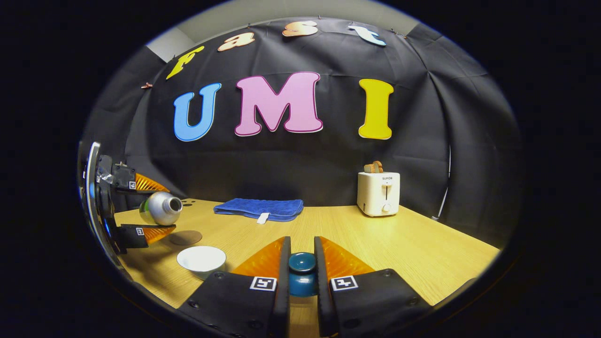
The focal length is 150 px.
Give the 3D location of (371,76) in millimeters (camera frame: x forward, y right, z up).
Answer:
(486, 316, 492)

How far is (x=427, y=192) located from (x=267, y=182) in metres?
0.765

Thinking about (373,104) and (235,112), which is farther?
(235,112)

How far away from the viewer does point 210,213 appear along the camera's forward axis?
54.6 cm

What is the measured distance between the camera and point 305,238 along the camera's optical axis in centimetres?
35.6

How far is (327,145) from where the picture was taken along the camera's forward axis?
61.3 cm

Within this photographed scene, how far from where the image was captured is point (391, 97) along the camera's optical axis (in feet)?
1.641

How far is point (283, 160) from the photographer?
0.640 metres

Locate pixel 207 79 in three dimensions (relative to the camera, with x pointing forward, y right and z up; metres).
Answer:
(0.518, -0.489, 0.555)

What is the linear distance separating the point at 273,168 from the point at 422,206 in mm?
737

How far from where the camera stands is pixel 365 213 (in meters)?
0.525

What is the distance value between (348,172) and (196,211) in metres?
0.723

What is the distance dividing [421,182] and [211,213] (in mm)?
961

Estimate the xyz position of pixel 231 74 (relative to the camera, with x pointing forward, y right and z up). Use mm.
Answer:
(523, -342, 542)

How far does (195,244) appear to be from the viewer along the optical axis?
0.843 feet

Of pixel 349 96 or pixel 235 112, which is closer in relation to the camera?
pixel 349 96

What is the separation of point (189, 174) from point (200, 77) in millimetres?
621

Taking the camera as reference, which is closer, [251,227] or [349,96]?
[251,227]

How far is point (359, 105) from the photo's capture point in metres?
0.544

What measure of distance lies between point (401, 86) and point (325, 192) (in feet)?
2.270

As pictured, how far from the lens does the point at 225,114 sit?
1.898 feet
